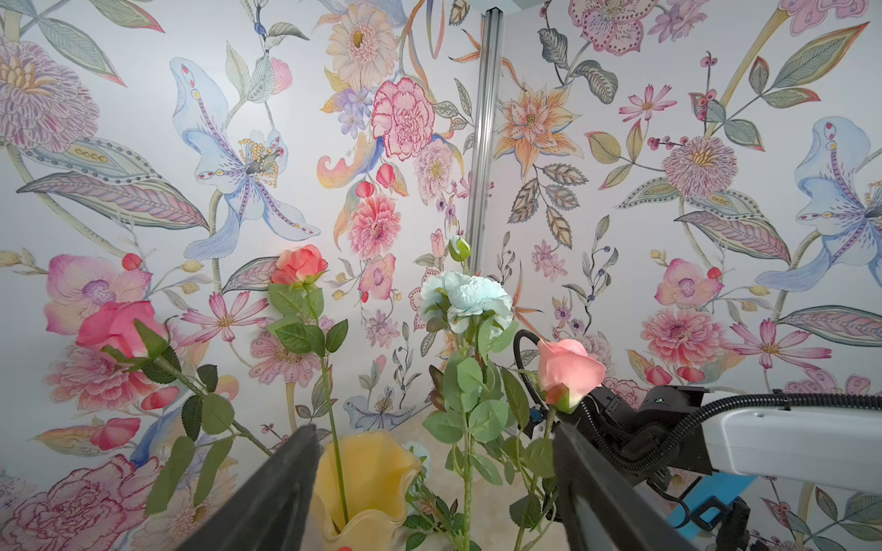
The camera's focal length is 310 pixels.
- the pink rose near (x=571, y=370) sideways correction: right by 115 mm
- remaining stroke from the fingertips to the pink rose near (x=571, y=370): 137 mm
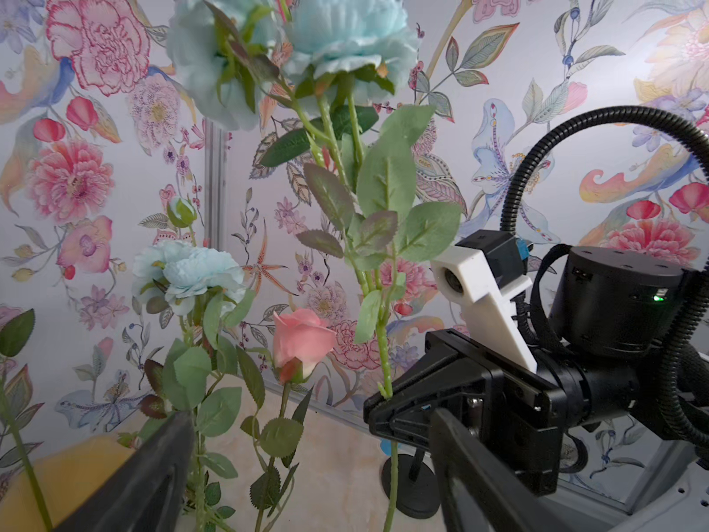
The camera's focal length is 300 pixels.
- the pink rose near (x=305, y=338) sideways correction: left by 5 mm
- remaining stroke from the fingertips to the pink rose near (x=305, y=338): 130 mm
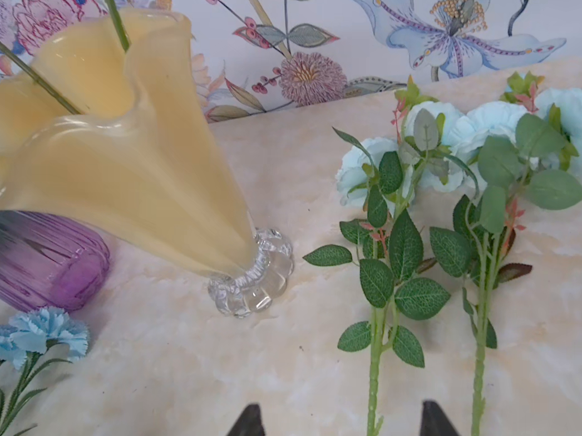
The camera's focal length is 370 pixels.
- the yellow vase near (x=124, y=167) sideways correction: left by 115 mm
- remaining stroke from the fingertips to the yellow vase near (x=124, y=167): 123 mm
